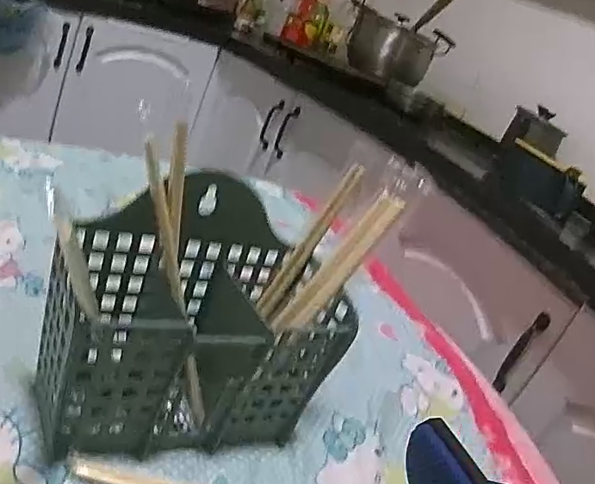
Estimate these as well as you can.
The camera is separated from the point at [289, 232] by 69.8 cm.
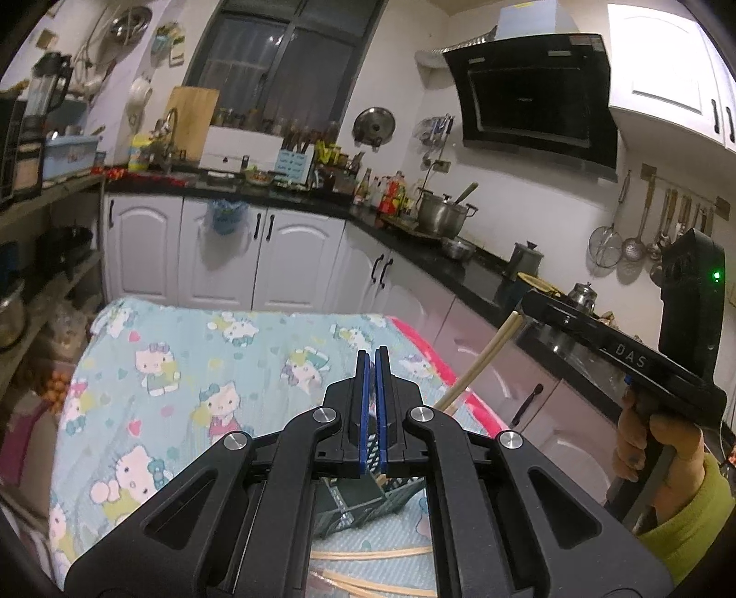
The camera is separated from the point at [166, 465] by 24.0 cm.
